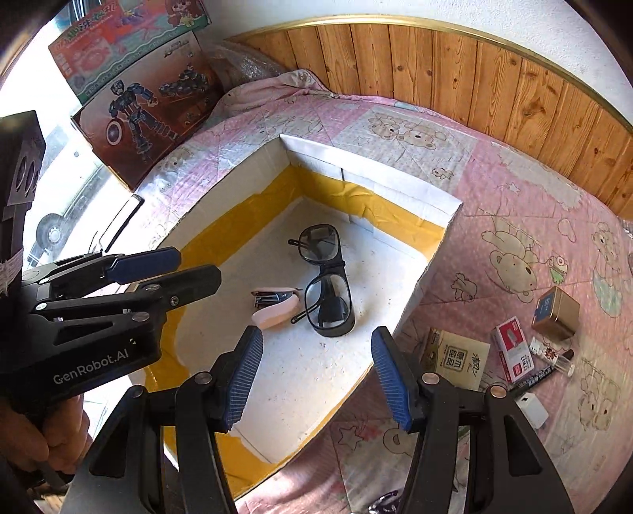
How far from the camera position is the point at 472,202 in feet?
1.007

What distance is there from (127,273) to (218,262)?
17.5 centimetres

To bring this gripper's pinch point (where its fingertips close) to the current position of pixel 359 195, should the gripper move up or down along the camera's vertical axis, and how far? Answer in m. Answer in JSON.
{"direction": "up", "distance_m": 0.118}

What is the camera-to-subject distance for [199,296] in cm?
12.5

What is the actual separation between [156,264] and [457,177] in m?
0.421

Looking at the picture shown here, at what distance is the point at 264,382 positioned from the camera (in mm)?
254

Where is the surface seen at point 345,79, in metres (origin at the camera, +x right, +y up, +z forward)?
(0.074, 0.480, 0.479)

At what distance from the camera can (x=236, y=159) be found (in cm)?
47.1

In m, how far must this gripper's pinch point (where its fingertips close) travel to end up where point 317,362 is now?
0.142

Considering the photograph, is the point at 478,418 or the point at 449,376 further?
the point at 449,376

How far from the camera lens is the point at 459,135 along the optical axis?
38.0 centimetres

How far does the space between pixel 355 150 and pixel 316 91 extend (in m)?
0.308

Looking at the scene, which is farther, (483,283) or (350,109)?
(350,109)

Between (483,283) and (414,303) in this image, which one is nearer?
(414,303)

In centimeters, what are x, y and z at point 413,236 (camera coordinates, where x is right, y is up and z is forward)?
(10.7, 3.5, 25.3)

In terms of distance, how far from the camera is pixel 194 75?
0.510 m

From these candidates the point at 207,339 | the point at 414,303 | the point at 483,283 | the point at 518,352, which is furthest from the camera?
the point at 207,339

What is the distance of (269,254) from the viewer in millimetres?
333

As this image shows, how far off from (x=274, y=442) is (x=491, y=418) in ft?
0.800

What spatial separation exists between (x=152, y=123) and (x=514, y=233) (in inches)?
34.87

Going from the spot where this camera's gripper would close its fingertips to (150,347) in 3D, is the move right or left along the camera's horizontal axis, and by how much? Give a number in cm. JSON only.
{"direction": "left", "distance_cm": 6.4}

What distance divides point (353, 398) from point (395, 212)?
0.201 metres

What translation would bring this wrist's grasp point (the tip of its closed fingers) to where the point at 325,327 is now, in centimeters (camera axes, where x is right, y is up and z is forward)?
(0.9, -3.0, 13.9)

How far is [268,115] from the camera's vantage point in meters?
0.538

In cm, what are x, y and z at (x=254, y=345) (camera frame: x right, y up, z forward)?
(-2.9, -3.6, 10.8)

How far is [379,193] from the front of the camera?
9.30 inches

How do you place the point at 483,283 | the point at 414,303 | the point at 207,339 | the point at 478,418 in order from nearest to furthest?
the point at 478,418
the point at 414,303
the point at 483,283
the point at 207,339
